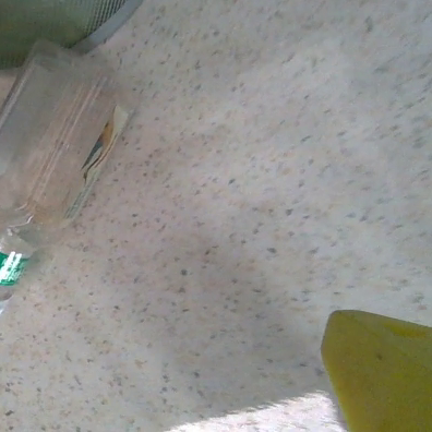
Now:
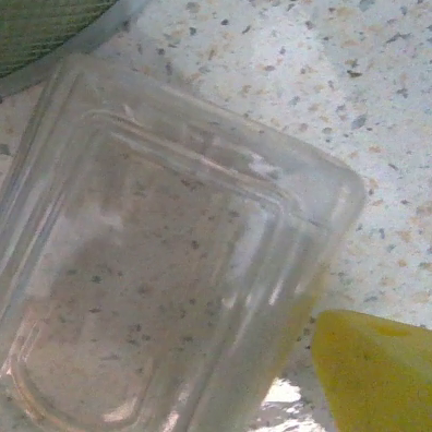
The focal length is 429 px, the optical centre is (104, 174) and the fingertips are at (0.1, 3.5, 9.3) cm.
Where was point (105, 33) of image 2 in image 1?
[94, 43]
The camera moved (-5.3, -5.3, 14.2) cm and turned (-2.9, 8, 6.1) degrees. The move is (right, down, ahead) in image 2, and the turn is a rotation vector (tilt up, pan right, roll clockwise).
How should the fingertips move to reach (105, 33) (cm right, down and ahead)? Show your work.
In image 1: (94, 43)
Lens distortion: small
Corrected for the turn = (94, 43) rotated by (2.9, -8, -6.1) degrees = (17, 22)
Parallax in x = 17 − 105 = -88 px
Pixels from centre = 17 − 104 = -87 px
Depth = (focal length × move right − pixels from centre × move ahead) ÷ parallax = (429 × (-5.3) − (-87) × 14.2) ÷ (-88) = (-2273.7 − (-1235.4)) ÷ (-88) = -1038.3 ÷ (-88) = 11.8 cm
Right of the camera = (x − centre x) × depth ÷ focal length = (105 − 104) × 11.8 ÷ 429 = 0.0 cm
Down from the camera = (y − centre y) × depth ÷ focal length = (33 − 174) × 11.8 ÷ 429 = -3.9 cm
Offset = (right, down, depth) − fingertips = (0.0, -3.9, 11.8) − (0.1, 3.5, 9.3) = (-0.1, -7.4, 2.5) cm
If I closed now, would that point be between the fingertips? no
